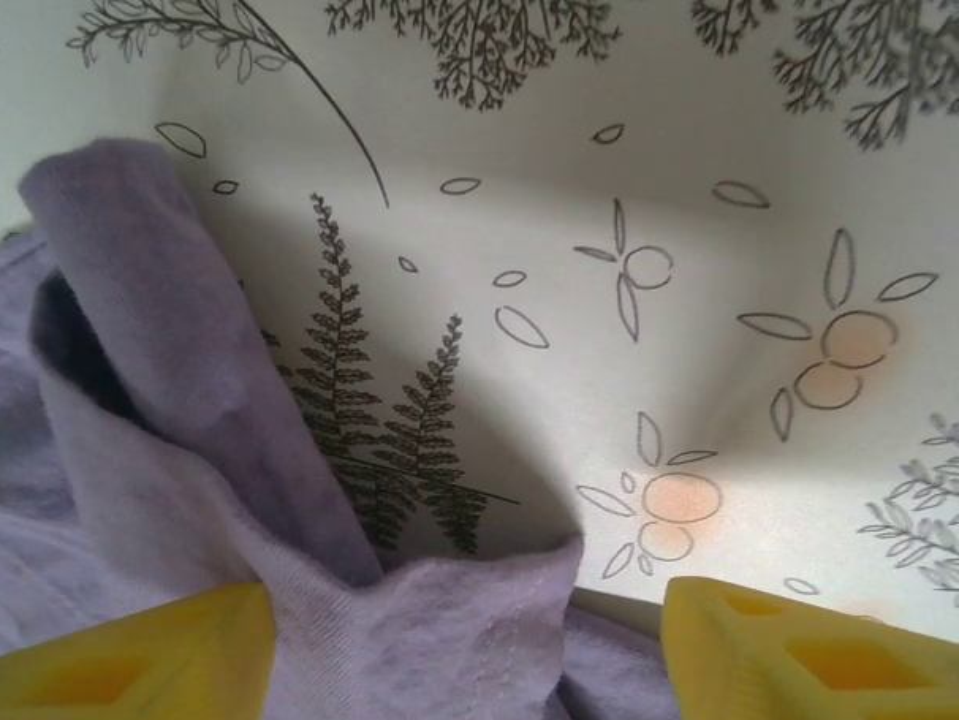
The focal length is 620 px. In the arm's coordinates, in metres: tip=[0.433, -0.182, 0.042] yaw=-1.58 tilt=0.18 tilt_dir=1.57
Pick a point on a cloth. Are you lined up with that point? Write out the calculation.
Cloth: pixel (201, 483)
Spot straight below the gripper: (474, 587)
Offset right in the image ≈ -0.038 m
Offset up in the image ≈ 0.021 m
Image right, in the arm's axes = (cos(yaw), sin(yaw)) = (cos(-1.58), sin(-1.58)) = (-0.009, -1.000)
Image up, in the arm's axes = (-sin(yaw), cos(yaw)) = (1.000, -0.009)
Move = offset right × image right + offset up × image up = -0.038 × (-0.009, -1.000) + 0.021 × (1.000, -0.009) = (0.021, 0.038) m
Goal = tip + move = (0.433, -0.182) + (0.021, 0.038) = (0.454, -0.144) m
Length of the move = √(0.021² + 0.038²) = 0.043 m
Lined up (within 0.02 m)? 0.043 ≥ 0.02, so no
